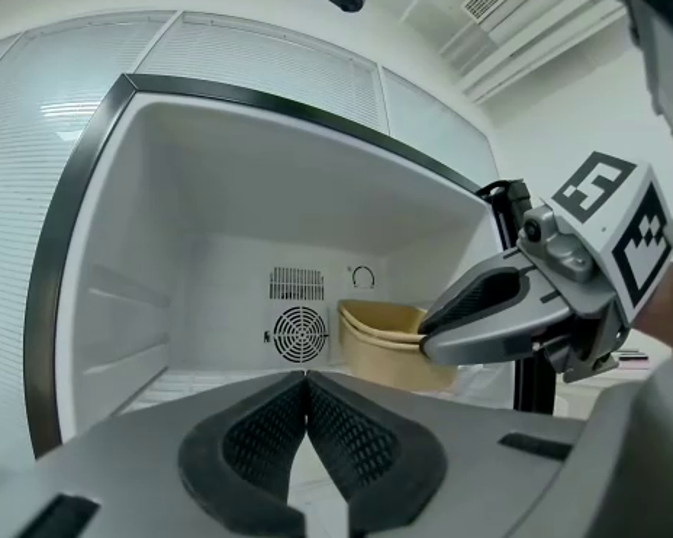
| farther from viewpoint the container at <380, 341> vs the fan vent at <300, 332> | the fan vent |
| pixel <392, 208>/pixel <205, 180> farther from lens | pixel <392, 208> |
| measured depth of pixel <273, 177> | 177 mm |
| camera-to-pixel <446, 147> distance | 1151 mm |
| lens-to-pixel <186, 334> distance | 234 mm |
